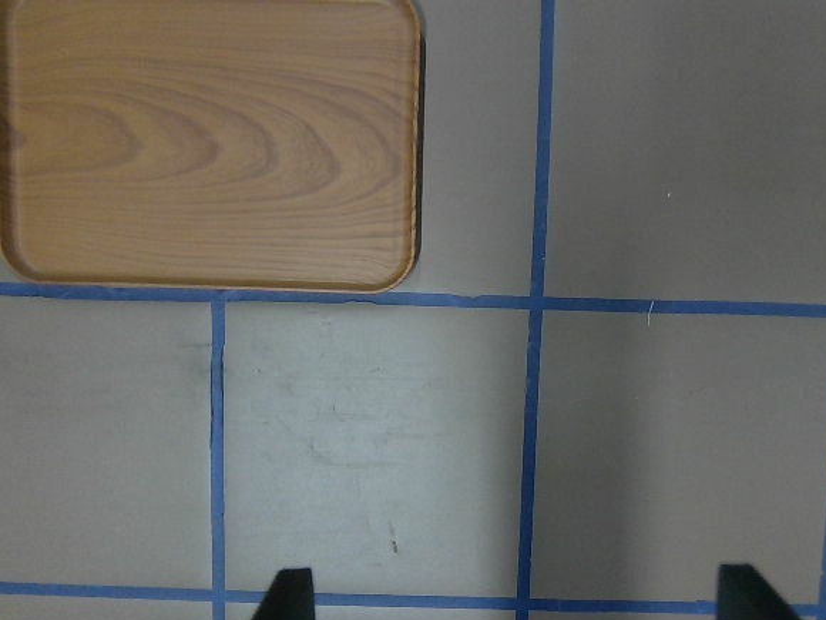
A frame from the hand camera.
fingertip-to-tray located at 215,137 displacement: 19.4 centimeters left / 17.2 centimeters up / 34.5 centimeters forward
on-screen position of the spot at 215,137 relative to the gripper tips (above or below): above
